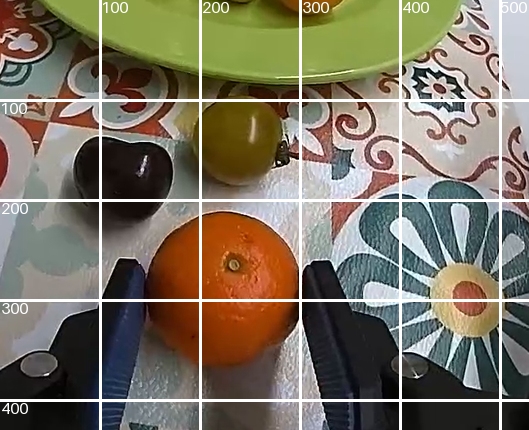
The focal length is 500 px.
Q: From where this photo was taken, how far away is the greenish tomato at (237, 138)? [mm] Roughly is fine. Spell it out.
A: one hundred forty-two millimetres
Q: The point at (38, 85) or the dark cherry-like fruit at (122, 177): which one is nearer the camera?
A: the dark cherry-like fruit at (122, 177)
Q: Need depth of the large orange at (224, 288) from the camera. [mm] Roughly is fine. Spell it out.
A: one hundred eight millimetres
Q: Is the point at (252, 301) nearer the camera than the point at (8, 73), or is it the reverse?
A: the point at (252, 301)
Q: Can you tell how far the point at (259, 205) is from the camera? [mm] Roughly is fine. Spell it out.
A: one hundred fifty-eight millimetres
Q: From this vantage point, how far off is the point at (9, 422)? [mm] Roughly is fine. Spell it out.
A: sixty-two millimetres
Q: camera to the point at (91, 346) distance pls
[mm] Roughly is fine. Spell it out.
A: eighty-four millimetres
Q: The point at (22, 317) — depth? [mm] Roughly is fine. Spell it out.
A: one hundred twenty-eight millimetres
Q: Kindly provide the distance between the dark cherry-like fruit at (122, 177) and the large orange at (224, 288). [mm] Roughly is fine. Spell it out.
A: forty-five millimetres
